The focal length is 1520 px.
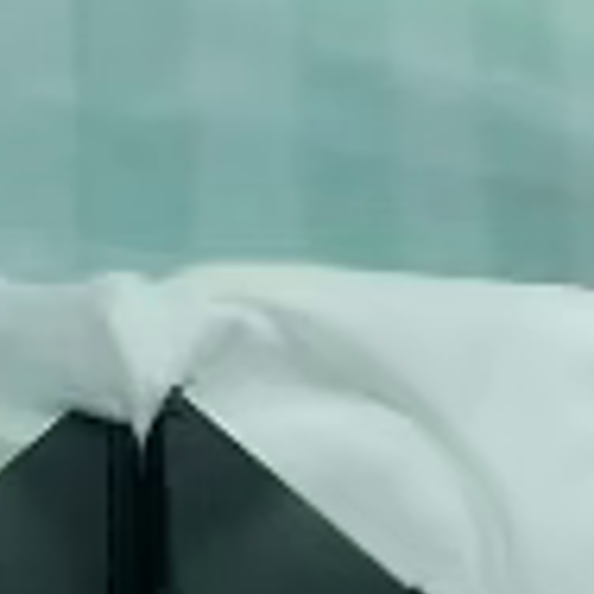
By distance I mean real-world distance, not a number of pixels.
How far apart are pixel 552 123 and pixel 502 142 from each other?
26 mm

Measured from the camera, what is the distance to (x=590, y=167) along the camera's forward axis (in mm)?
535

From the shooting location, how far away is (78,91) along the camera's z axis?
16.26 inches

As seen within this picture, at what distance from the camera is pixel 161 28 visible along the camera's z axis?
434mm

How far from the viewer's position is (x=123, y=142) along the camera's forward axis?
1.377 ft

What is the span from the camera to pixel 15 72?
1.317 feet

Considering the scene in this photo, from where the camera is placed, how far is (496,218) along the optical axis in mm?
505

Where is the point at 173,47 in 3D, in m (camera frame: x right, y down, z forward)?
(-0.035, -0.072, 0.435)

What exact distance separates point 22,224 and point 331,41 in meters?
0.129

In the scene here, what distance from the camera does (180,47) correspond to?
1.433ft

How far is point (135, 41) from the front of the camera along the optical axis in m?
0.427

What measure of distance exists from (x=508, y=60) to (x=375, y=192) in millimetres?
81

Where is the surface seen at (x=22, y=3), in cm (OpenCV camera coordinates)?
(-7.4, -8.0, 40.5)

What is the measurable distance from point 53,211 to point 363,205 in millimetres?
109

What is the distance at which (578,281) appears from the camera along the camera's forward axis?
1.721ft

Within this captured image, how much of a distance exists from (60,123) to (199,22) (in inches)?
2.38

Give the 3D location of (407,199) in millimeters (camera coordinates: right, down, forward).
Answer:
(35, -31, 482)
